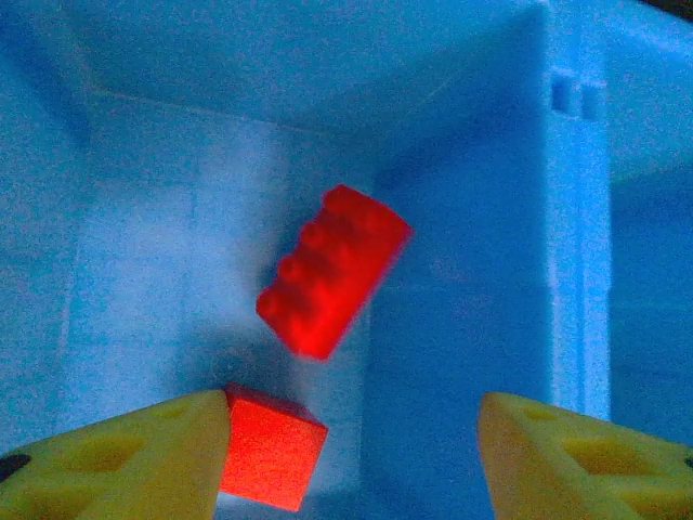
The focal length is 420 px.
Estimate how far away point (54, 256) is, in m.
0.146
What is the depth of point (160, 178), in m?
0.176
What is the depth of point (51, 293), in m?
0.146
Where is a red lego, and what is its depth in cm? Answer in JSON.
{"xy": [348, 249], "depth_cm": 14.5}
